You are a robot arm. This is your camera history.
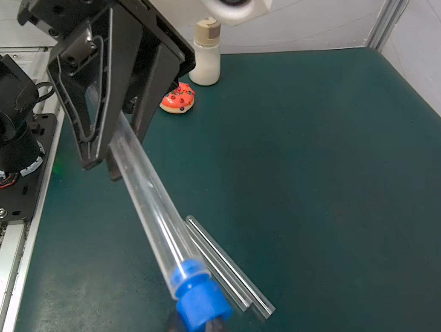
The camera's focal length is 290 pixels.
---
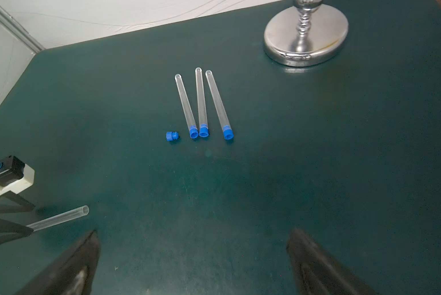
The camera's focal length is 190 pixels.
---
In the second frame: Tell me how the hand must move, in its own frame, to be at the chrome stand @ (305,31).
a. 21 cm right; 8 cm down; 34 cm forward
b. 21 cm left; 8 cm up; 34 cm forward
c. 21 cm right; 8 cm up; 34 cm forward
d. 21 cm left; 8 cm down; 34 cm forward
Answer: c
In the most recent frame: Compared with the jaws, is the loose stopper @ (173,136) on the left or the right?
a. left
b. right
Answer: a
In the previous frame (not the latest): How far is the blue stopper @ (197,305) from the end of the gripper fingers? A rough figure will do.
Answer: 1 cm
